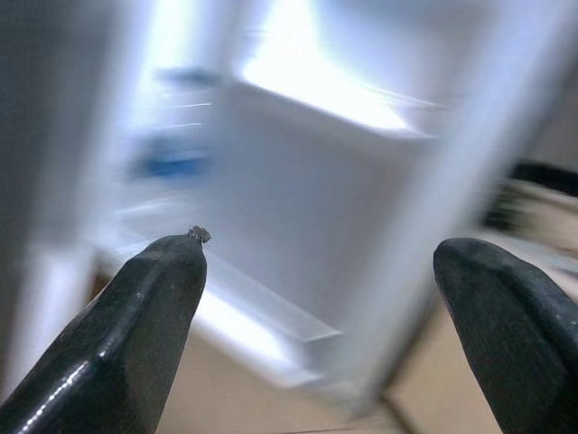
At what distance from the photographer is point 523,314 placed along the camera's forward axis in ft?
0.22

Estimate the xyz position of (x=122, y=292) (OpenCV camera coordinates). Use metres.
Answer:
(-0.030, 0.014, 0.068)

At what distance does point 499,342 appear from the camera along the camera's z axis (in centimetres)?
7.3

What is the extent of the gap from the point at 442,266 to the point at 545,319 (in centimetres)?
3.7

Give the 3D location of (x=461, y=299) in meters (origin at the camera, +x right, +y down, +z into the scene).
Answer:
(0.041, 0.020, 0.088)

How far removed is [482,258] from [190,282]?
0.217ft

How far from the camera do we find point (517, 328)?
2.65 inches

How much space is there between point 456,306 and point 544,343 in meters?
0.03

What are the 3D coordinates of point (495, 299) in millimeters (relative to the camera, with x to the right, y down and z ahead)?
(42, 17, 75)

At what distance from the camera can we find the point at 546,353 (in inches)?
2.39

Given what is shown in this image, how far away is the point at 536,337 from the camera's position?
0.207 ft

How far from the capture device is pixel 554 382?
0.206 ft

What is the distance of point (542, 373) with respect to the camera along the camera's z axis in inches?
2.47

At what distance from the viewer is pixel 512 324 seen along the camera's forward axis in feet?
0.23

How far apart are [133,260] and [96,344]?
0.02m

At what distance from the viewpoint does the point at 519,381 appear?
0.223ft
